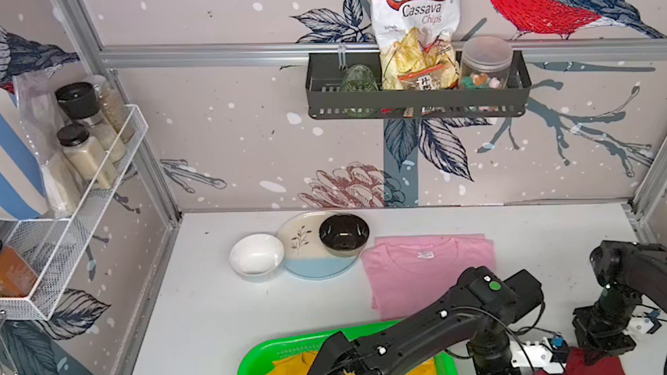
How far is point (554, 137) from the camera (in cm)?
116.4
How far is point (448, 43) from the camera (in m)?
0.891
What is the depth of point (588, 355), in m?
0.900
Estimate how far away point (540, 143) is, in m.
1.181
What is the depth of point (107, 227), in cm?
100.9
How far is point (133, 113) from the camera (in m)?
0.897
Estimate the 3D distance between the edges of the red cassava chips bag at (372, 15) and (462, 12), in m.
0.170
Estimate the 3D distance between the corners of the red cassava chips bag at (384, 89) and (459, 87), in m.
0.143
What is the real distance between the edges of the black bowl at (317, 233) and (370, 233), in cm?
11.8
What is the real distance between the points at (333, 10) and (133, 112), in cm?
41.6
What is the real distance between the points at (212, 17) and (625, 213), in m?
1.036
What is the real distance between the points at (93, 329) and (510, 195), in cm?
99.1
